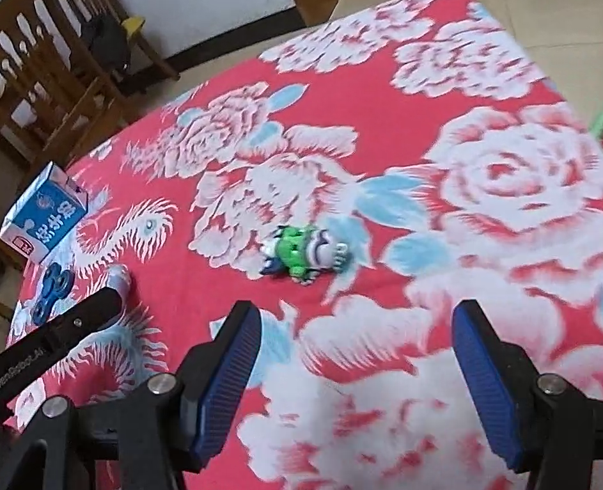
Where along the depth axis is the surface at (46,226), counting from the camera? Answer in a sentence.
The distance between the lens and the surface at (46,226) is 38.1 centimetres.
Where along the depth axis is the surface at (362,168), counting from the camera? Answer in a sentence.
The distance between the lens and the surface at (362,168) is 22.7 centimetres.
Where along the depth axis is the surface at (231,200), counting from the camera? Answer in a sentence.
The distance between the lens and the surface at (231,200) is 27.0 centimetres.
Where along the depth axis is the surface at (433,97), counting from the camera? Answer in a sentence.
The distance between the lens and the surface at (433,97) is 23.1 centimetres.
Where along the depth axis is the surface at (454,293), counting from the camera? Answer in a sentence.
The distance between the lens and the surface at (454,293) is 16.1 centimetres.
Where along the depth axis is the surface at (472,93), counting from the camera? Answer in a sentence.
The distance between the lens and the surface at (472,93) is 21.7 centimetres.
